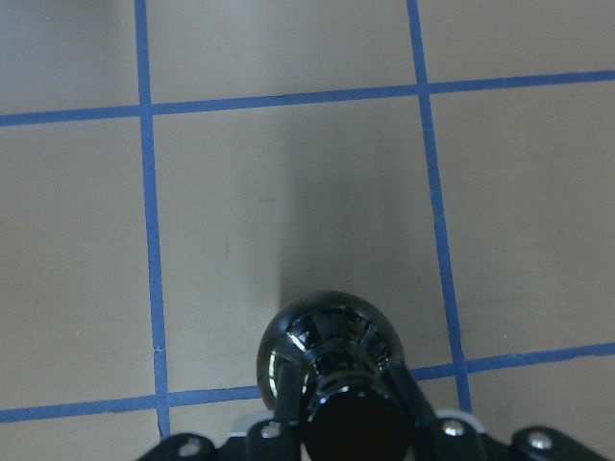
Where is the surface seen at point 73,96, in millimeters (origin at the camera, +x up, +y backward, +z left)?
(114, -374, 199)

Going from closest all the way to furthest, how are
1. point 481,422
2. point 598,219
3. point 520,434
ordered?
point 520,434
point 481,422
point 598,219

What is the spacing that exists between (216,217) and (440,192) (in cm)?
19.2

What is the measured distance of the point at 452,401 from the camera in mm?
367

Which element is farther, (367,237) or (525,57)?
(525,57)

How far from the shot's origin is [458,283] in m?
0.378

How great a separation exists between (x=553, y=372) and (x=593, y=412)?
0.157 feet

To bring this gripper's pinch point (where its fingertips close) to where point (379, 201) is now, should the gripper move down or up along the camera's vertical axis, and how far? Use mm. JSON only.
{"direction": "up", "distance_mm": 84}

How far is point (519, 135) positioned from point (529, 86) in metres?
0.047

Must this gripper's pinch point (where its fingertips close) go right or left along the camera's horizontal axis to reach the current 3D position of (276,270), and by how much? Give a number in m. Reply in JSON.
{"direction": "left", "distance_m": 0.040}

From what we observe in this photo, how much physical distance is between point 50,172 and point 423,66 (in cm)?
33.1

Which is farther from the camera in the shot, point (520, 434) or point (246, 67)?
point (246, 67)

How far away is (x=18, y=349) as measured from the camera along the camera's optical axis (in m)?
0.350

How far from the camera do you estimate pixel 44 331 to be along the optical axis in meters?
0.352

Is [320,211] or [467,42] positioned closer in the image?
[320,211]

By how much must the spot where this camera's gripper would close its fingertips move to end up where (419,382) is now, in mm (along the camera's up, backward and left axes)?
(-66, -206, -77)

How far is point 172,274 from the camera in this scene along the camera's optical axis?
364 mm

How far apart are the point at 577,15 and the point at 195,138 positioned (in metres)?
0.367

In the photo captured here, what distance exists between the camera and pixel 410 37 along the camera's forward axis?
1.309 ft

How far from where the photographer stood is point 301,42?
39.2cm

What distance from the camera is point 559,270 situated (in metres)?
0.385

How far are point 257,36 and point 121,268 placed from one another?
22.9cm

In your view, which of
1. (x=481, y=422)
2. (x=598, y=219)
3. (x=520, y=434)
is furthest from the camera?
(x=598, y=219)

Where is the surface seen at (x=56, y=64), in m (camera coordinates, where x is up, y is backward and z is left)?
(0.142, -0.375, 0.214)

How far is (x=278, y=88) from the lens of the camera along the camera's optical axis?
0.386 m

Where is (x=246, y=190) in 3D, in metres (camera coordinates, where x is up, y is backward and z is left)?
(0.035, -0.375, 0.053)

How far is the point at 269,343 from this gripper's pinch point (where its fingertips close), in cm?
6.6
